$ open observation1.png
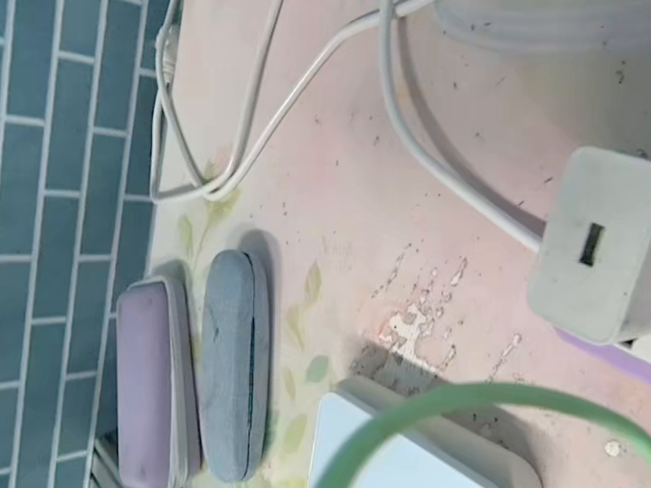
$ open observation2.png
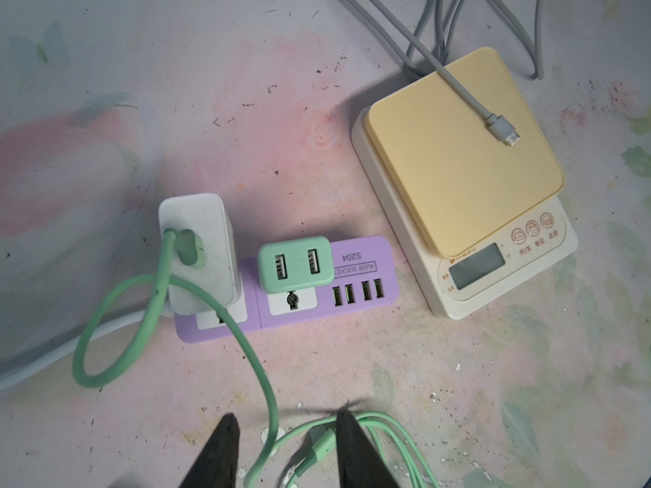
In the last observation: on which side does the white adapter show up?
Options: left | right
left
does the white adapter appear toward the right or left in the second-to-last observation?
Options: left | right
right
